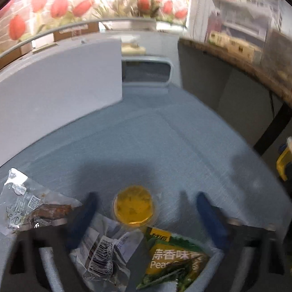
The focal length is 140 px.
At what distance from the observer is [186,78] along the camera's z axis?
2.366 feet

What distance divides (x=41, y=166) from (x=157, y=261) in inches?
6.91

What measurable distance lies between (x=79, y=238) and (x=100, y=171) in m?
0.091

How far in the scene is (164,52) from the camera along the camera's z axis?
0.529 m

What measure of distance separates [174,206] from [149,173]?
0.151ft

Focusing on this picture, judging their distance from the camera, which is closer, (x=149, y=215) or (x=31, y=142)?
(x=149, y=215)

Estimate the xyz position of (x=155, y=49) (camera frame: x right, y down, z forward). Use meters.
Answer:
(0.040, -0.426, 0.497)

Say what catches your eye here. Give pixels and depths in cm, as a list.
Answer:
- small yellow jelly cup [133, 207]: 11.4 cm
- barcode [103, 256]: 8.6 cm

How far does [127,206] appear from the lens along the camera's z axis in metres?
0.114

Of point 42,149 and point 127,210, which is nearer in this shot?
point 127,210

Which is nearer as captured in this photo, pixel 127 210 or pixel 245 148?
pixel 127 210

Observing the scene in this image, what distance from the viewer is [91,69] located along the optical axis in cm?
16.7

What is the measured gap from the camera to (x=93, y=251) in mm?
86

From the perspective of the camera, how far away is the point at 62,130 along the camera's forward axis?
191 millimetres

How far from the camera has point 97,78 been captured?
0.185 meters

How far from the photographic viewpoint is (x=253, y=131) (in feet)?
3.074

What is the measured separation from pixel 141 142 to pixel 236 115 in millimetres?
1219

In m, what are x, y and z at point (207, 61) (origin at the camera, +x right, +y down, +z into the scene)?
(0.381, -0.541, 0.692)
